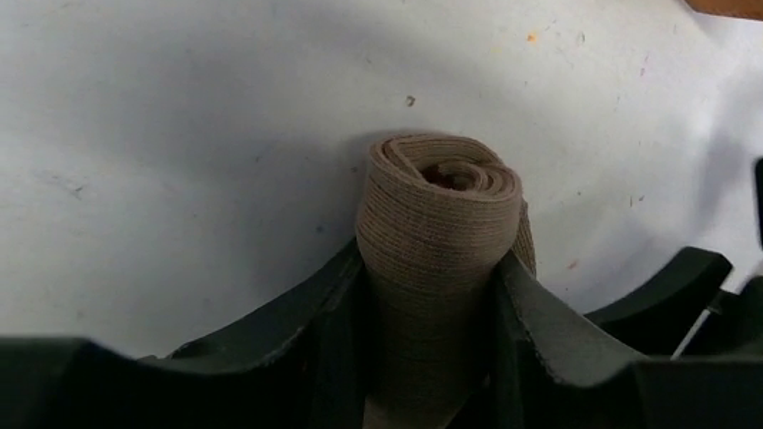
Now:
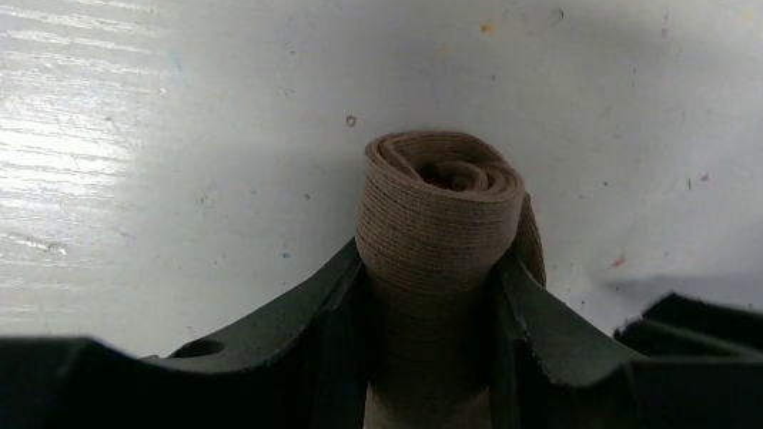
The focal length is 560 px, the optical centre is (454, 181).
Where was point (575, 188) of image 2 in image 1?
[559, 194]
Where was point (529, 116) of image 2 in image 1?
[542, 123]
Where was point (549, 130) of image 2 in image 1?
[553, 139]
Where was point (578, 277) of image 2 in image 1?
[544, 275]
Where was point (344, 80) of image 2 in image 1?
[414, 60]
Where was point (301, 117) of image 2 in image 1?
[370, 89]
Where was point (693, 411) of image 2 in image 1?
on the gripper
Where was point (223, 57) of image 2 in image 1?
[317, 13]
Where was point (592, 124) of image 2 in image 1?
[582, 139]
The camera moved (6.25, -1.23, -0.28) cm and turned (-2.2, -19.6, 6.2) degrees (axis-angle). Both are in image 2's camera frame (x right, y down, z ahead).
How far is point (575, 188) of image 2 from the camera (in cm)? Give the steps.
Match in image 1: (559, 194)
Lens distortion: small
Without the rotation = (559, 194) rotated by (2.2, 19.6, -6.2) degrees = (780, 148)
Disparity in x = 780 - 575 = 205 px
Pixels from centre = 780 - 454 = 326 px
Depth = (focal length * move right - pixels from centre * move ahead) / disparity = (560 * 6.25 - 326 * (-0.28)) / 205 = (3500 - (-91.28)) / 205 = 3591.28 / 205 = 17.5 cm
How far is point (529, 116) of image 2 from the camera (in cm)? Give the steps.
Match in image 1: (542, 123)
Lens distortion: small
Without the rotation = (542, 123) rotated by (2.2, 19.6, -6.2) degrees = (750, 71)
Disparity in x = 750 - 529 = 221 px
Pixels from centre = 750 - 454 = 296 px
Depth = (focal length * move right - pixels from centre * move ahead) / disparity = (560 * 6.25 - 296 * (-0.28)) / 221 = (3500 - (-82.88)) / 221 = 3582.88 / 221 = 16.2 cm
